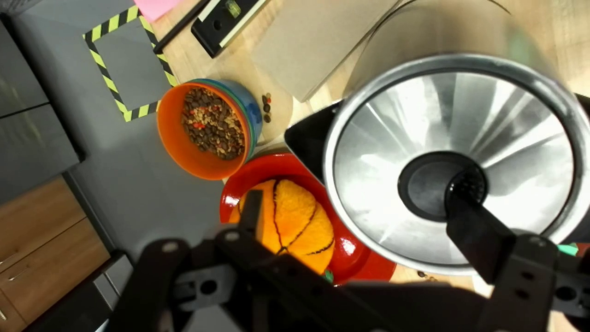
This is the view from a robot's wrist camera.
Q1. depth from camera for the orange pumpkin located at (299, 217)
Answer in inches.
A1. About 15.4 inches

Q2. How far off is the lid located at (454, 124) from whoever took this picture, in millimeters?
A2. About 146 millimeters

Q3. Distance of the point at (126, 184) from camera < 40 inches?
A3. No

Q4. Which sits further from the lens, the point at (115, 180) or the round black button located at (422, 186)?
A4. The point at (115, 180)

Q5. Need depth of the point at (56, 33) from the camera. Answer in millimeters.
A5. About 1786 millimeters

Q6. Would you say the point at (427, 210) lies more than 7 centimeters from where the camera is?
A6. Yes

